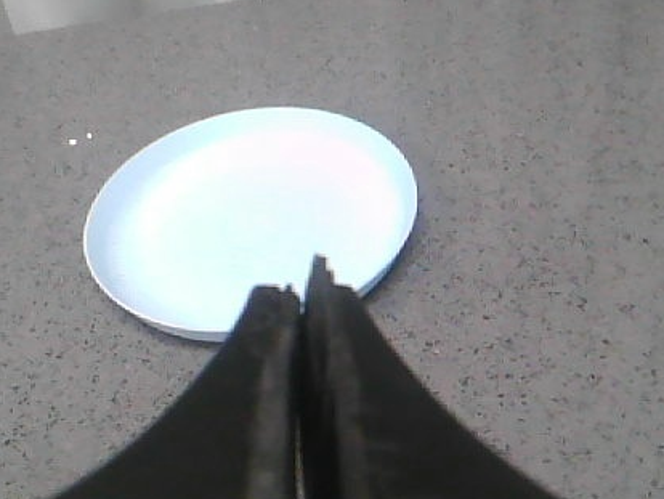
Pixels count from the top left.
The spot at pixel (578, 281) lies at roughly 396 millimeters from the camera.
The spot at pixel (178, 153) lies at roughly 490 millimeters from the camera.
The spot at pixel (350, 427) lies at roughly 82 millimeters from the camera.
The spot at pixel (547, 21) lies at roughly 581 millimeters from the camera.
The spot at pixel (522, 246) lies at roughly 417 millimeters from the camera.
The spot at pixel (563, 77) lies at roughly 524 millimeters from the camera.
